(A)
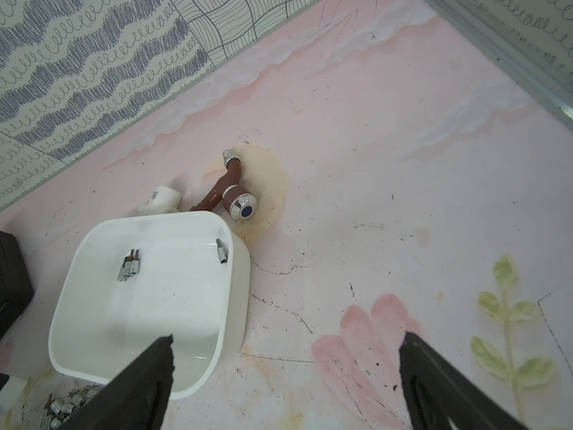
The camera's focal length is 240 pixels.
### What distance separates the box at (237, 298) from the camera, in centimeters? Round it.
25

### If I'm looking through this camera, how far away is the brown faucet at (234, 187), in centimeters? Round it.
31

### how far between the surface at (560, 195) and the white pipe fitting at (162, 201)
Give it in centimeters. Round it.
44

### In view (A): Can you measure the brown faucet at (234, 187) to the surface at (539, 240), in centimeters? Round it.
31

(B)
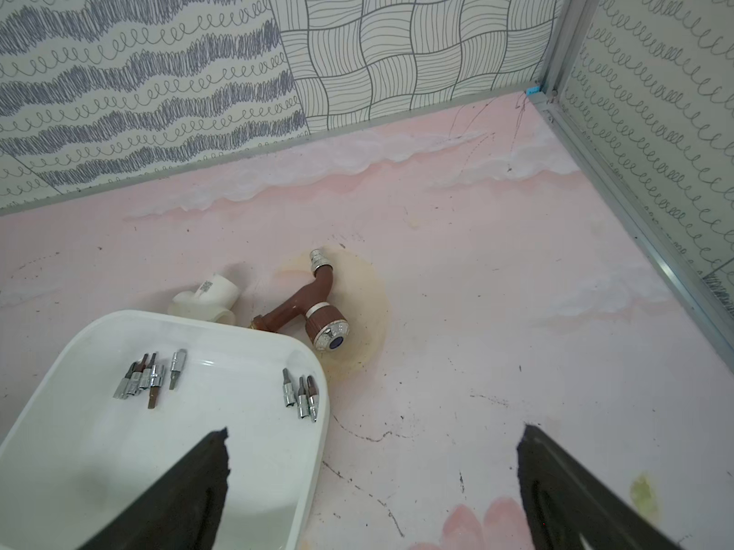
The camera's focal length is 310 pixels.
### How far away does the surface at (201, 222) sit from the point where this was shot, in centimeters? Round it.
41

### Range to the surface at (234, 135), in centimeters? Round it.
47

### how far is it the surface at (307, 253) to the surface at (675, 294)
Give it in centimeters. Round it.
38

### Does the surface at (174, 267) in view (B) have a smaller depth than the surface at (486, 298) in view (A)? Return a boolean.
False

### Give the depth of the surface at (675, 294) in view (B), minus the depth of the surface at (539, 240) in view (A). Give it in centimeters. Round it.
9

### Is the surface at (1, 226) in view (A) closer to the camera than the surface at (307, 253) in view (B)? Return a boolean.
False

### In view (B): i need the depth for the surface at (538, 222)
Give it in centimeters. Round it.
35

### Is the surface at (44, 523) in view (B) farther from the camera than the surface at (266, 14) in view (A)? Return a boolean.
False

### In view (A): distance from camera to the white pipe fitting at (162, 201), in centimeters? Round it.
34

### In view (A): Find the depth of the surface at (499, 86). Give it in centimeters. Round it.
27

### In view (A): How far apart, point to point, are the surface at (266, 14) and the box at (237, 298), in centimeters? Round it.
46

